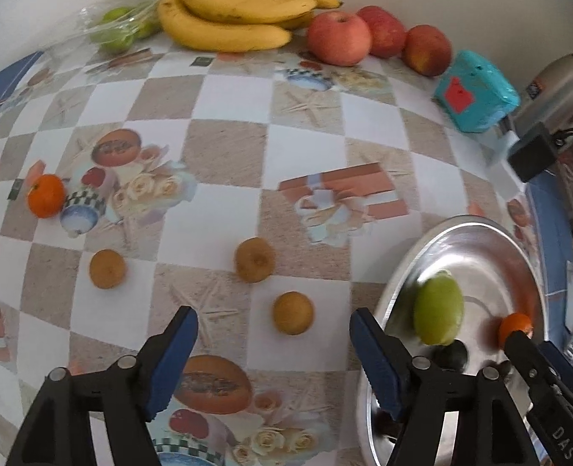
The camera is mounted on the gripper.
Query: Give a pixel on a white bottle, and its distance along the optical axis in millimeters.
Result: I don't see any white bottle in this image.
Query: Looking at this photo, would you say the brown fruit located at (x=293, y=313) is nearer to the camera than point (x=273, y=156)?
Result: Yes.
